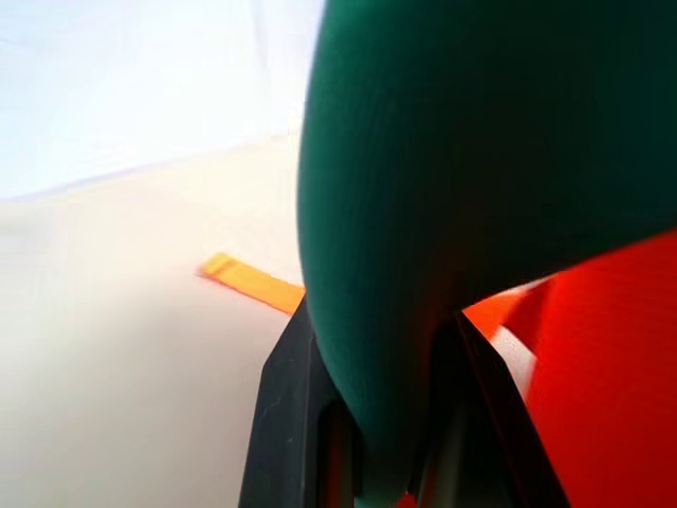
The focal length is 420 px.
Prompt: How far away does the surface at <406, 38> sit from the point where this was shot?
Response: 0.05 meters

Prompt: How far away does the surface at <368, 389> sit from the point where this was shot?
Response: 0.06 meters

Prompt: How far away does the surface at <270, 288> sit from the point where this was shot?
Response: 0.29 meters

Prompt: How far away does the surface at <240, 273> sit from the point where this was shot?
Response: 0.31 meters

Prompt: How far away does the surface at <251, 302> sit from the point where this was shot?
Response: 0.28 meters

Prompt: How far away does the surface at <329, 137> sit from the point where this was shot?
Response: 0.05 meters

